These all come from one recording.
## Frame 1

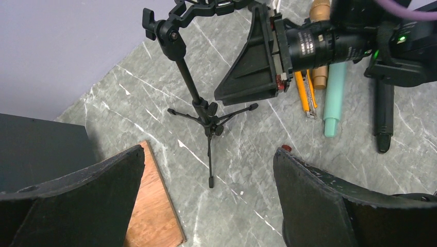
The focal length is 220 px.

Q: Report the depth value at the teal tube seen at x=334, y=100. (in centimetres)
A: 44.7 cm
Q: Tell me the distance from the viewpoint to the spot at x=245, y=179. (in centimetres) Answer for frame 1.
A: 44.1 cm
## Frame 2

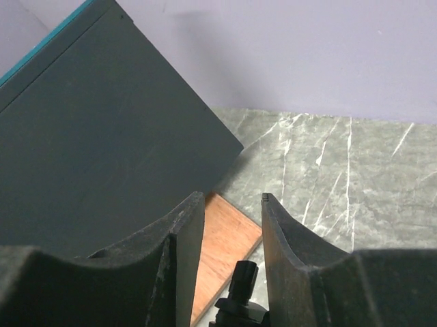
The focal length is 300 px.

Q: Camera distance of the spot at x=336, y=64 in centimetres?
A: 40.6 cm
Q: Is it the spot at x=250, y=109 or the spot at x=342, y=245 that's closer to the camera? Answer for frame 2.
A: The spot at x=342, y=245
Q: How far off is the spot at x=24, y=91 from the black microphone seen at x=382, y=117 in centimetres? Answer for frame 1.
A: 72.3 cm
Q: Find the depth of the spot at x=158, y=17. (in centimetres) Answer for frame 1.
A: 58.4 cm
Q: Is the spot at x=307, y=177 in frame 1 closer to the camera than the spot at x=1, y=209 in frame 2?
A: Yes
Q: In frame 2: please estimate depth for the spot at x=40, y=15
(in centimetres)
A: 59.1 cm
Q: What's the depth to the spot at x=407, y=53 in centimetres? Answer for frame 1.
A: 23.0 cm
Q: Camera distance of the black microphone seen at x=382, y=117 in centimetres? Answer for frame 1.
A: 42.4 cm
